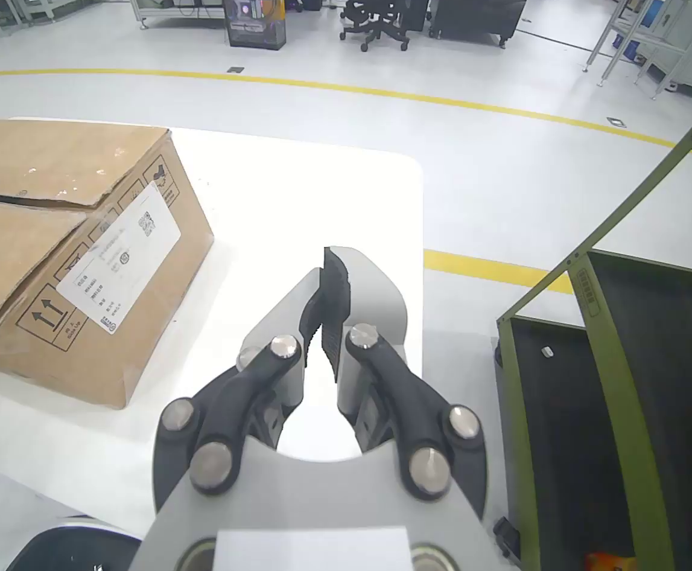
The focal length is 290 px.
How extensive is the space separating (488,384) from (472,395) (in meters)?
0.075

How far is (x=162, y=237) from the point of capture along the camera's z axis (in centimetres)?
27.4

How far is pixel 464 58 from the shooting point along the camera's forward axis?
2.326 m

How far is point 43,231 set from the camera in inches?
6.99

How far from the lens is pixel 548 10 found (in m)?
3.401

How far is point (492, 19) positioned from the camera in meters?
2.532

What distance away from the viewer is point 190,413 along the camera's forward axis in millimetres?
68

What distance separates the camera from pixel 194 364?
0.296 m

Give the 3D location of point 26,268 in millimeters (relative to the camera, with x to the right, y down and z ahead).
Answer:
(-206, -10, 163)

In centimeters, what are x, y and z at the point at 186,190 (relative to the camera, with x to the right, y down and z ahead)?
(-17.5, -10.2, 29.6)

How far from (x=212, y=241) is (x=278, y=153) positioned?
0.211 m

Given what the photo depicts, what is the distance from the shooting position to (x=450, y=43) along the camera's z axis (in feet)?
8.095

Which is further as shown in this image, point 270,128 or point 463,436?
point 270,128

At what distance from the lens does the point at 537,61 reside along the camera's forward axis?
249.8 cm

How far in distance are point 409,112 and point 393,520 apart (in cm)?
211.3

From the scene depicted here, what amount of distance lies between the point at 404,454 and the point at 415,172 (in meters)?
0.497

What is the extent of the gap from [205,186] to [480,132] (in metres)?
1.874

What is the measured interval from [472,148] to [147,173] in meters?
1.838

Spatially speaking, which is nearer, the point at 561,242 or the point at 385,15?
the point at 561,242

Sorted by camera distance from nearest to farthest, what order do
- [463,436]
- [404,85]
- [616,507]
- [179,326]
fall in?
1. [463,436]
2. [179,326]
3. [616,507]
4. [404,85]

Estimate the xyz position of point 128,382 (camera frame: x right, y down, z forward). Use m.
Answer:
(-0.212, 0.096, 0.266)

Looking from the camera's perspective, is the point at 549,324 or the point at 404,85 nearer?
the point at 549,324

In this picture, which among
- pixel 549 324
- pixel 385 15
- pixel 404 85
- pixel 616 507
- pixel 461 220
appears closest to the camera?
pixel 616 507
